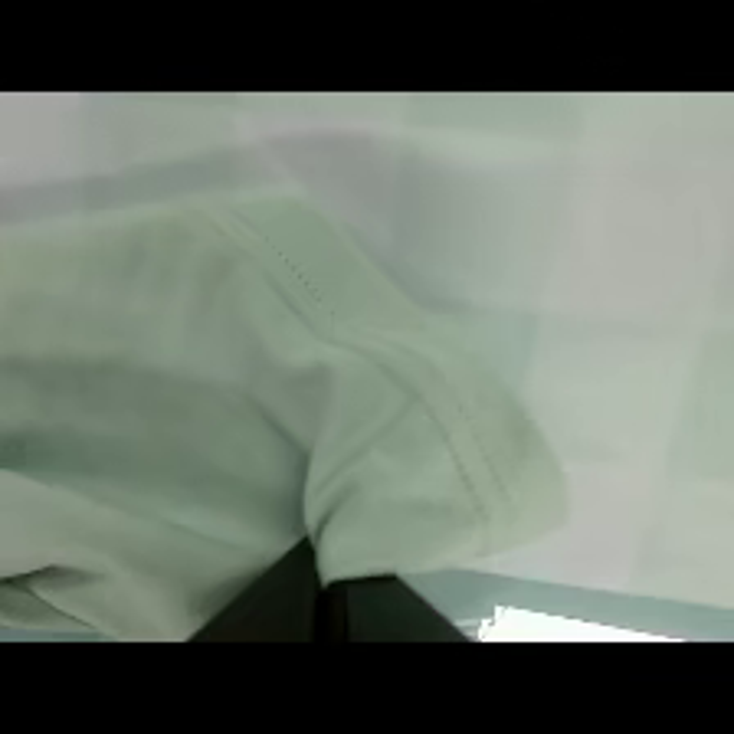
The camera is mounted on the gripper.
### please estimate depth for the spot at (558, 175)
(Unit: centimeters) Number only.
17.7

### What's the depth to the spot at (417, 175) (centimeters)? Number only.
18.3

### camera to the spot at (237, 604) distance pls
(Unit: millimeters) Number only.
146

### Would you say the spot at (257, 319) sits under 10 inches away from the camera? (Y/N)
Y

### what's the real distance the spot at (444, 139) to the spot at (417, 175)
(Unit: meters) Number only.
0.010

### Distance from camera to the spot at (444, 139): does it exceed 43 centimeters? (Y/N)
N

